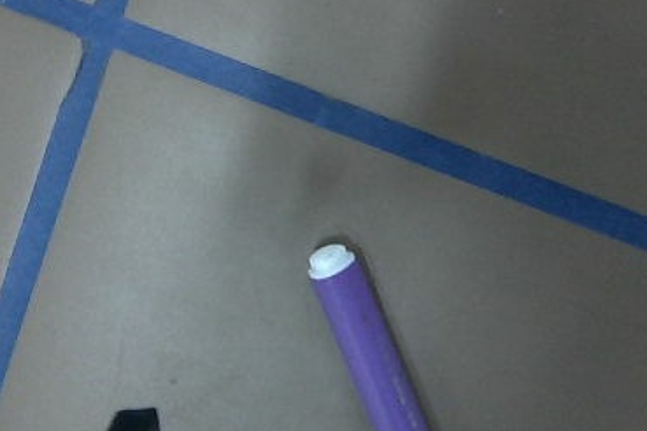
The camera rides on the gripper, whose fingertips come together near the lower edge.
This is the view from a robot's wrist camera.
[request] Is the purple pen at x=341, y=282 rightward of where the gripper currently is?
[reply] no
[request] How far does the hand need to go straight ahead to be even with the purple pen? (in centimeters)
[reply] 8.1 centimeters
